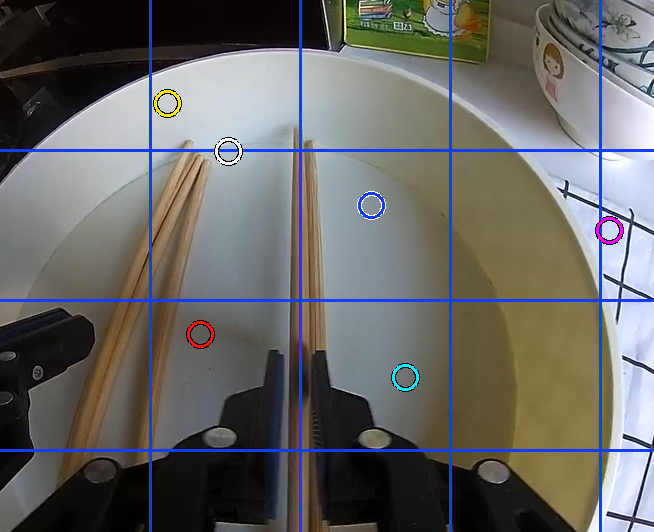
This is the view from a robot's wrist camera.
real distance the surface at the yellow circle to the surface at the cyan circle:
18cm
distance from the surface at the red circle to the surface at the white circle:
11cm
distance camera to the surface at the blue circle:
18cm
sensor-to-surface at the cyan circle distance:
14cm
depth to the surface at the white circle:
21cm
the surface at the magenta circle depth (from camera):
17cm
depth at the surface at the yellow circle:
18cm
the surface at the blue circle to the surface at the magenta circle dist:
14cm
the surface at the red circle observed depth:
16cm
